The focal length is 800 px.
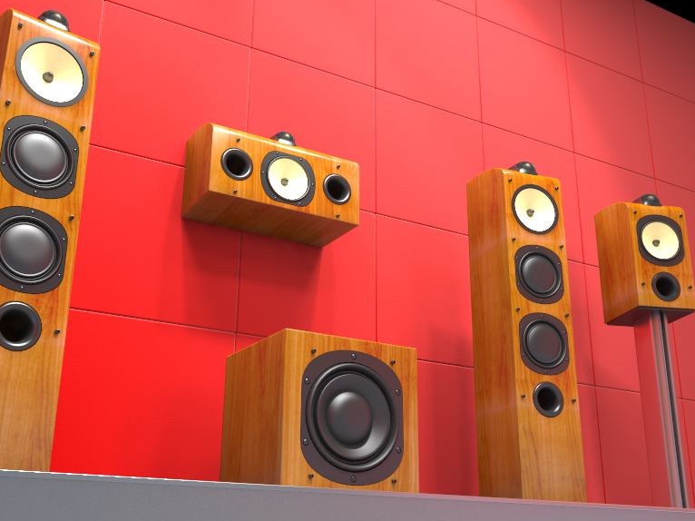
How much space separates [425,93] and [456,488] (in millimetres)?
1465

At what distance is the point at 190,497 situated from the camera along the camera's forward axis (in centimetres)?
140

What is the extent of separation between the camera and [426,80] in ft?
10.3

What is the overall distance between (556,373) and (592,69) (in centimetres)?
190

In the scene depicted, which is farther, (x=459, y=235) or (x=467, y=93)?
(x=467, y=93)

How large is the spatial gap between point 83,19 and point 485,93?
1.60 meters

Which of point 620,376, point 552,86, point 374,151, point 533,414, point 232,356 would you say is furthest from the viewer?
point 552,86

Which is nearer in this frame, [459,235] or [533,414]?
[533,414]

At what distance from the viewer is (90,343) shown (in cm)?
217

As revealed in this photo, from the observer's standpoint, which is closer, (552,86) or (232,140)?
(232,140)

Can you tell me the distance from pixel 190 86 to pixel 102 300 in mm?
778

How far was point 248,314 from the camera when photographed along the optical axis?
245cm

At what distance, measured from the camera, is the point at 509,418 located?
88.6 inches

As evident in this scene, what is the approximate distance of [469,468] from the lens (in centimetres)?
271

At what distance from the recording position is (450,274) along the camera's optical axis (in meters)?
2.91

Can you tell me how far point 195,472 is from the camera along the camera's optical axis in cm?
222

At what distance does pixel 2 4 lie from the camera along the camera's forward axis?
2.33 metres

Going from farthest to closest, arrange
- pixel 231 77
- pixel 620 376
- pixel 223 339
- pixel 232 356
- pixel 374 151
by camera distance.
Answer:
1. pixel 620 376
2. pixel 374 151
3. pixel 231 77
4. pixel 223 339
5. pixel 232 356

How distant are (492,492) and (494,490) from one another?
0.01 m

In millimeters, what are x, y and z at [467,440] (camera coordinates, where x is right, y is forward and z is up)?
(409, 2741, -613)

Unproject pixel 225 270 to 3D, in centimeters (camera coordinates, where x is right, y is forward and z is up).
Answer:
(-37, 245, -3)

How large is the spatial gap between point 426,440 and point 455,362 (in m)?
0.31

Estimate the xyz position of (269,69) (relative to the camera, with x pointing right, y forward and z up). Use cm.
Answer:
(-27, 276, 65)
